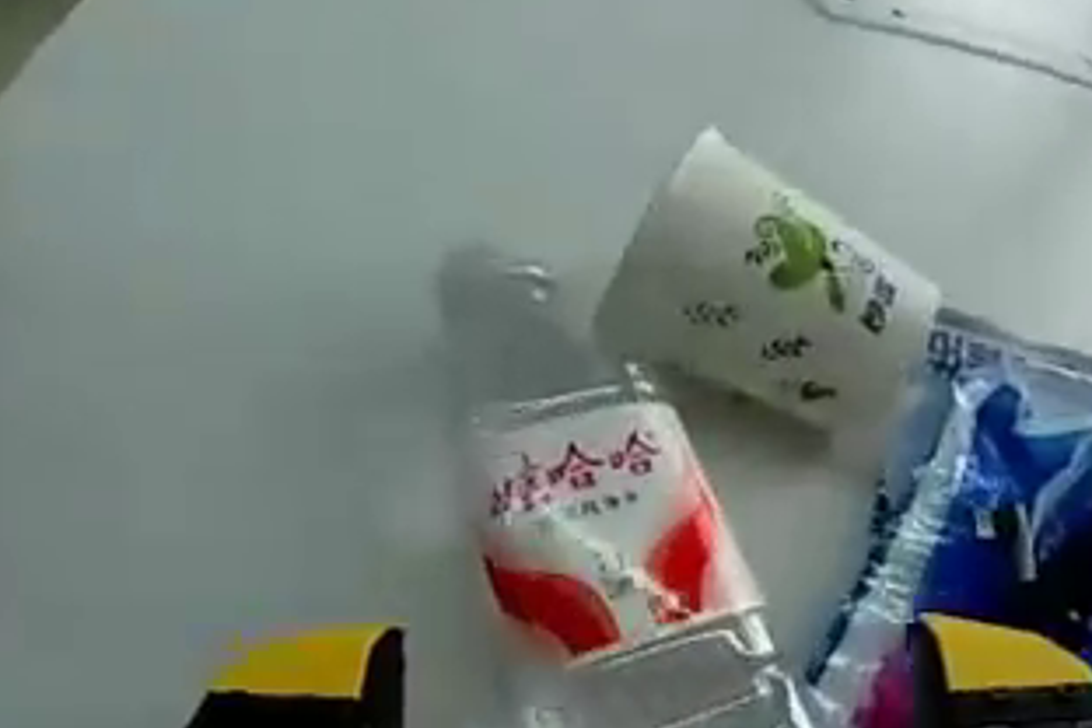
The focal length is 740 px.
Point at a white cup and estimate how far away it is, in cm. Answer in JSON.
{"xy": [747, 288], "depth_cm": 18.4}
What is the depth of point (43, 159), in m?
0.224
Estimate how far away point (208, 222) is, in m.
0.224
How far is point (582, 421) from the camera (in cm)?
14.6
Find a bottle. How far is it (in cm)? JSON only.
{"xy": [652, 673], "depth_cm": 12.0}
